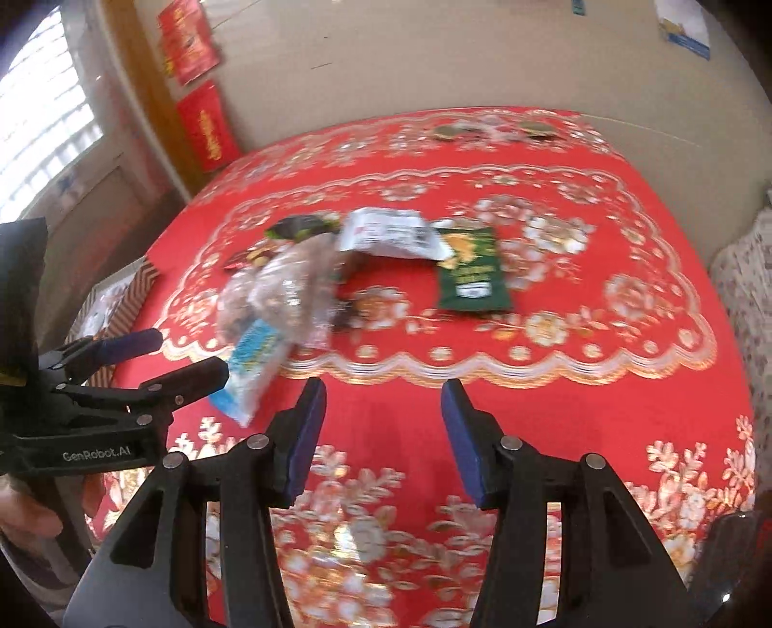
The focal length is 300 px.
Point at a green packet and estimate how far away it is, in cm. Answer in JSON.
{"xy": [473, 284], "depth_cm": 19.7}
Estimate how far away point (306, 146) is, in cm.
52.0
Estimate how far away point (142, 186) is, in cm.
55.6
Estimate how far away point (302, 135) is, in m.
0.59
